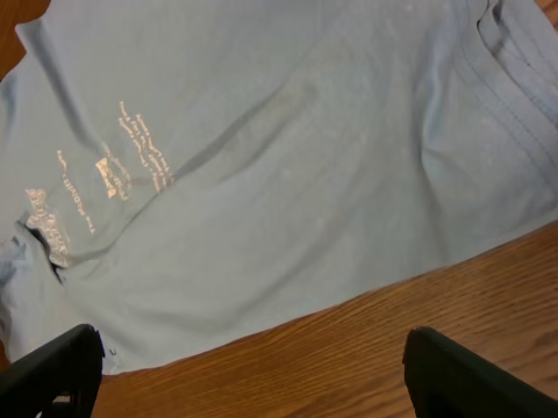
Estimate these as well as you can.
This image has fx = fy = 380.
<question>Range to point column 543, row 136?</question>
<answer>0.188 meters</answer>
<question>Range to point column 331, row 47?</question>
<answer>0.228 meters</answer>
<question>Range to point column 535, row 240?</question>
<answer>0.199 meters</answer>
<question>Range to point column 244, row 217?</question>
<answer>0.279 meters</answer>
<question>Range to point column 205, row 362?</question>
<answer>0.327 meters</answer>
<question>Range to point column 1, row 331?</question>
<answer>0.508 meters</answer>
